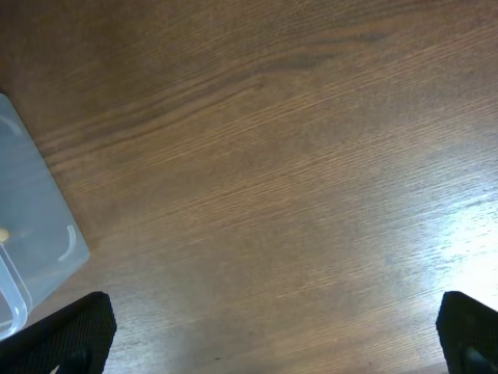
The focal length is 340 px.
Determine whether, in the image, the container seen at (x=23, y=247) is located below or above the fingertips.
Above
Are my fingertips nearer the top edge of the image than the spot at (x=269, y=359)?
Yes
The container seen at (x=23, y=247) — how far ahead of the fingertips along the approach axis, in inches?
About 5.1in
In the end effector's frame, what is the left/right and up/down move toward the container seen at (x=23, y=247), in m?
0.181m to the left, 0.071m down
